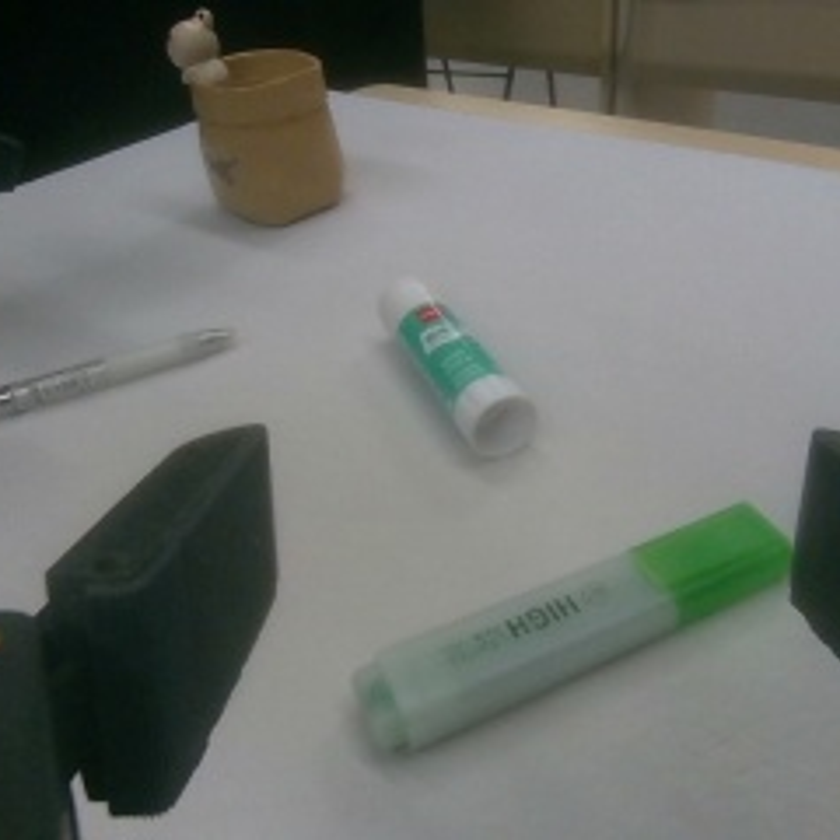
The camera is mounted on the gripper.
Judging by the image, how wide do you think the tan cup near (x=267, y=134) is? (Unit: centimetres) 7 centimeters
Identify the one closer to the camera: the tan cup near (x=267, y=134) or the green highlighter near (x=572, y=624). the green highlighter
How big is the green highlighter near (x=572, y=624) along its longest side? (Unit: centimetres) 12 centimeters
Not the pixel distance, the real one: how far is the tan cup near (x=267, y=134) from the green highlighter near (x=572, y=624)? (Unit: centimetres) 32 centimeters
